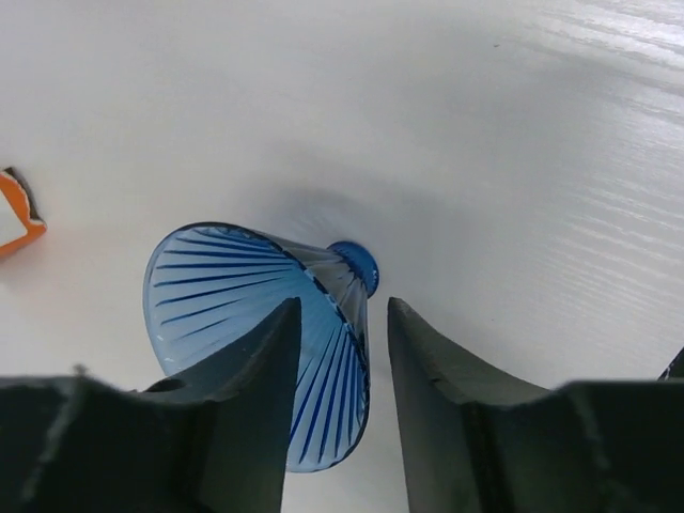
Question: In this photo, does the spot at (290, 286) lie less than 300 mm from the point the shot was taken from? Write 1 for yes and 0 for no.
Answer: 1

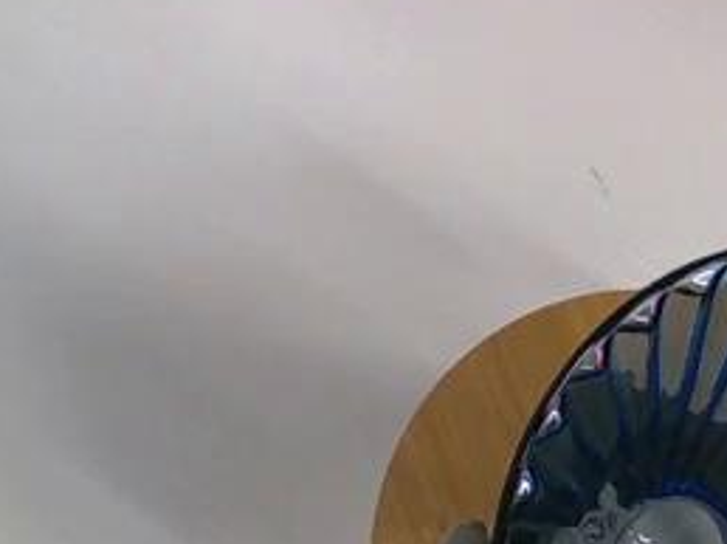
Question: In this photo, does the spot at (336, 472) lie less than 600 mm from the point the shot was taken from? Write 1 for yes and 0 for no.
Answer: 1

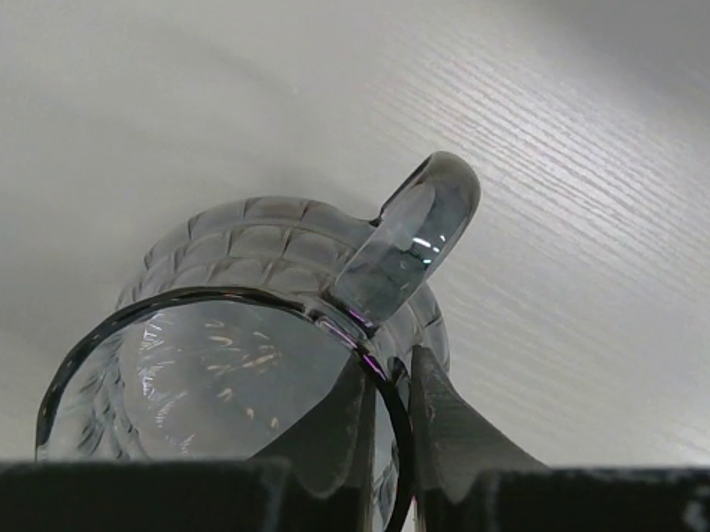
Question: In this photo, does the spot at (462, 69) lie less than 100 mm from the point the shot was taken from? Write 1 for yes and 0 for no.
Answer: 0

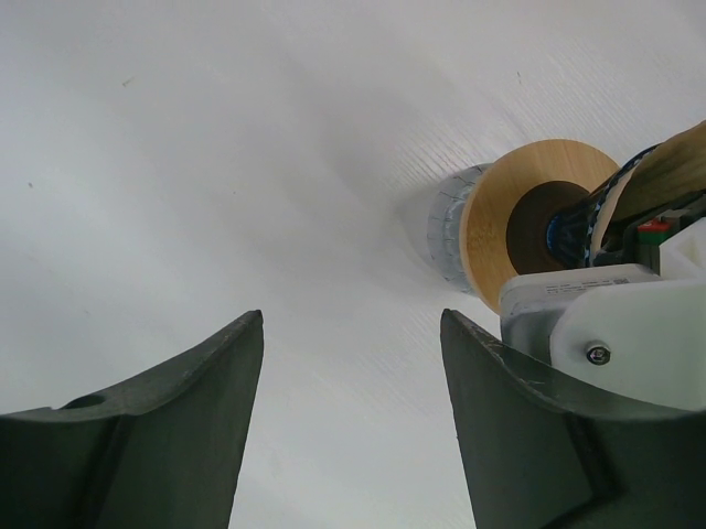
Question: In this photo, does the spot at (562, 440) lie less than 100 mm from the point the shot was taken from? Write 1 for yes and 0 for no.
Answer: 1

